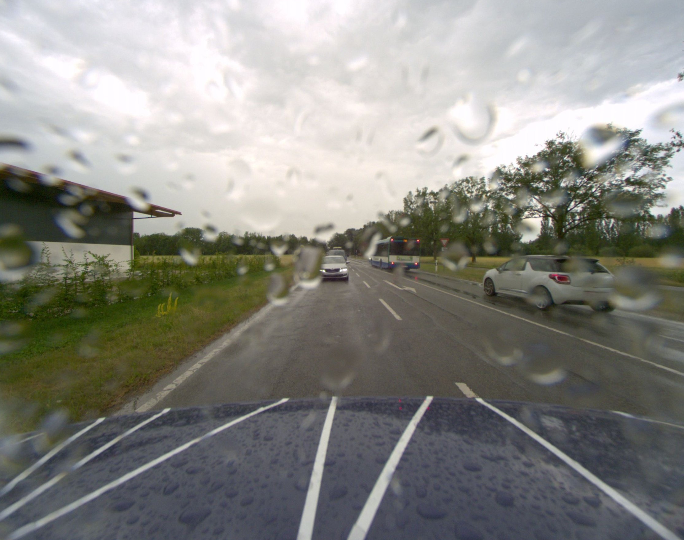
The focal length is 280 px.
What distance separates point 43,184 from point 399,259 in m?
25.2

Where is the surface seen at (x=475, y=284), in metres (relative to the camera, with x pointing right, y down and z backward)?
(6.99, 0.75, -14.89)

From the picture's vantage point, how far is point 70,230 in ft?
80.2

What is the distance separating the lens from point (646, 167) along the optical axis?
65.5ft

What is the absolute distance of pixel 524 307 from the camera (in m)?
8.25

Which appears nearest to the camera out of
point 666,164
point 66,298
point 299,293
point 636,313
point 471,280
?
point 636,313

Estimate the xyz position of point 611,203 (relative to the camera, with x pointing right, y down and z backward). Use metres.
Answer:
(18.76, -4.66, -19.77)

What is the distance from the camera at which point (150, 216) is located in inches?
1249

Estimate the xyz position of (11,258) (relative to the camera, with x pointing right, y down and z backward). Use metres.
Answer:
(-24.48, -0.89, -20.13)

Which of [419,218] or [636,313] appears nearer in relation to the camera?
[636,313]

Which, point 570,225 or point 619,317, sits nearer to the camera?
point 619,317

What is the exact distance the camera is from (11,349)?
577cm

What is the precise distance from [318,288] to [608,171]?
71.7 feet

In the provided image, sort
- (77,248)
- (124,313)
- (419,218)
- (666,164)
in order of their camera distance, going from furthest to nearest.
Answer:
(419,218) > (77,248) > (666,164) > (124,313)

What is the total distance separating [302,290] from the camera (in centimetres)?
1280

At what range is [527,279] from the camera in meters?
7.91

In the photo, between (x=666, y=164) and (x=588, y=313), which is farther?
(x=666, y=164)

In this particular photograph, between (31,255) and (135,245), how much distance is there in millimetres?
16610

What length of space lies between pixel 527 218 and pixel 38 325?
104ft

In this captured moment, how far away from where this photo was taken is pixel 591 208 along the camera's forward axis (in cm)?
2007

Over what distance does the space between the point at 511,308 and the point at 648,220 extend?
18.8 meters

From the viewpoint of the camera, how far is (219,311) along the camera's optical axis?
8093 mm

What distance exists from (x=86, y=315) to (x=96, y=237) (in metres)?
26.0
